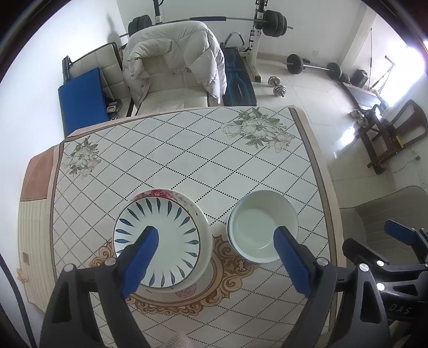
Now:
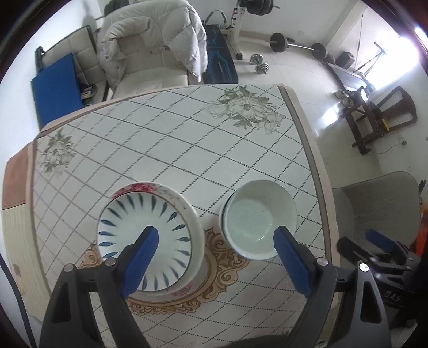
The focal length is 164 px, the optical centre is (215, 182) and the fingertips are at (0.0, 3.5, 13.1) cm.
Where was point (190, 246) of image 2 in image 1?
[198, 248]
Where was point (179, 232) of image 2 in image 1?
[190, 235]
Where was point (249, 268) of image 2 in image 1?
[253, 276]
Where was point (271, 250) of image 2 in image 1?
[273, 255]
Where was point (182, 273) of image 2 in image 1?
[188, 273]
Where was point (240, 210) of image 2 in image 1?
[247, 219]
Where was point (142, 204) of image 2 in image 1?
[159, 208]
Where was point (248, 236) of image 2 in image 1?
[254, 243]
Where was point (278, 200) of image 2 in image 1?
[281, 210]
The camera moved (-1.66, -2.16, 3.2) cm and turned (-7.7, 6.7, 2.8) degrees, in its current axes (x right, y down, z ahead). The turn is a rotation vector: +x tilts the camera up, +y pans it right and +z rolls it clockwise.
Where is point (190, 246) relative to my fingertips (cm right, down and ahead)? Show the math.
In image 1: (198, 248)
Lens distortion: small
Corrected for the turn = (198, 248) rotated by (7.7, -6.7, -2.8) degrees = (182, 226)
Disparity in y = 226 − 246 = -20 px
Pixels from centre = 226 − 182 = 44 px
Depth = (focal length × move down − pixels from centre × move ahead) / disparity = (164 × (-2.16) − 44 × 3.2) / (-20) = (-354.24 − 140.8) / (-20) = -495.04 / (-20) = 24.8 cm
Right of the camera ≈ -4.0 cm
Down from the camera ≈ 10.3 cm
From the fingertips = (right, down, depth) − fingertips = (-4.0, 10.3, 24.8) − (0.0, 3.5, 13.1) = (-4.0, 6.8, 11.7) cm
Would the fingertips close on that exact spot? no
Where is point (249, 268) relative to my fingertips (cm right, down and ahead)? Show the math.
In image 1: (253, 276)
Lens distortion: too large to triangulate
Depth by eye ≈ 28.9 cm
Right of the camera ≈ 6.8 cm
Down from the camera ≈ 17.0 cm
From the fingertips = (right, down, depth) − fingertips = (6.8, 17.0, 28.9) − (0.0, 3.5, 13.1) = (6.8, 13.5, 15.8) cm
Would the fingertips close on that exact spot? no
